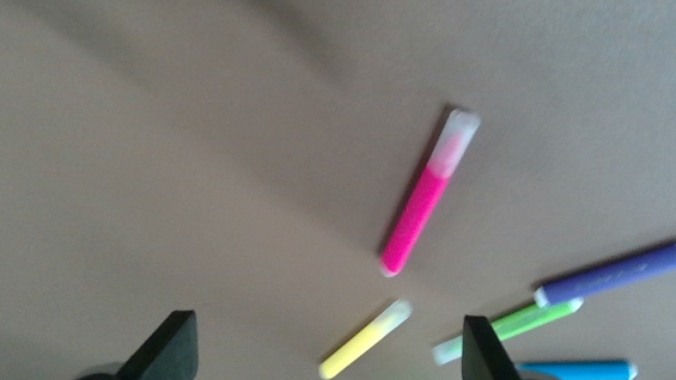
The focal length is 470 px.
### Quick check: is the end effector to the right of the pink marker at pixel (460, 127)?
No

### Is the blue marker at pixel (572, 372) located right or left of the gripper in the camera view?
Right

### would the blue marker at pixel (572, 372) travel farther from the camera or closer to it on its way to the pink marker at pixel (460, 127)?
Closer

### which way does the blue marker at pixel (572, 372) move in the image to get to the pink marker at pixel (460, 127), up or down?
Up

